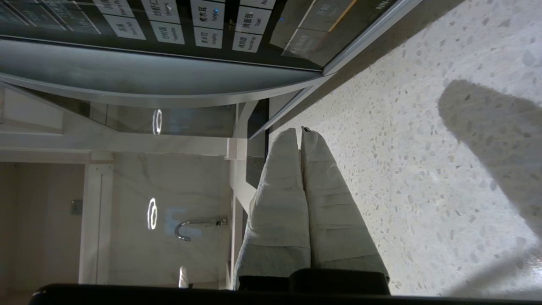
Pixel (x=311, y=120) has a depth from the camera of 0.295 metres.
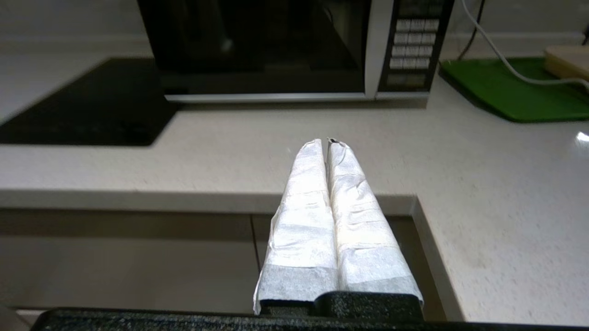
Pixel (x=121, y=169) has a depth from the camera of 0.434 metres.
